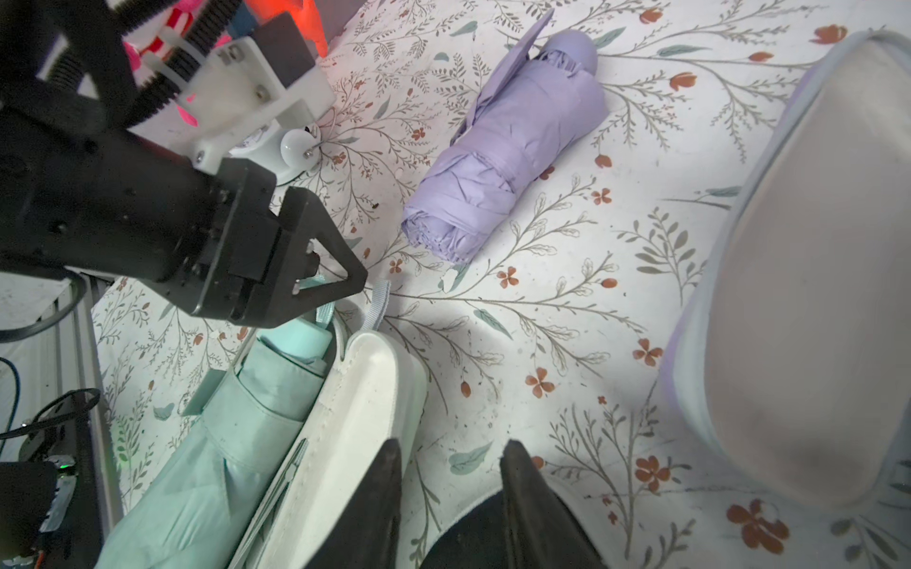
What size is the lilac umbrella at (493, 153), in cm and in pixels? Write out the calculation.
Real size ≈ 17.2 cm
Edge pixels: (411, 243), (594, 44)
Size in pixels = sqrt((594 - 411)^2 + (243 - 44)^2) = 270 px
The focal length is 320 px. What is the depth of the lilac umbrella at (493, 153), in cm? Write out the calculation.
Depth = focal length * real size / size in pixels = 320 * 17.2 / 270 = 20.4 cm
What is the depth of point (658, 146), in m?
0.202
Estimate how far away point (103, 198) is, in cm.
10.8
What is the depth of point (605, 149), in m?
0.216
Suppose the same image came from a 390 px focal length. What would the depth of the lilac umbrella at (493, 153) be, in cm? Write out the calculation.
Depth = focal length * real size / size in pixels = 390 * 17.2 / 270 = 24.8 cm
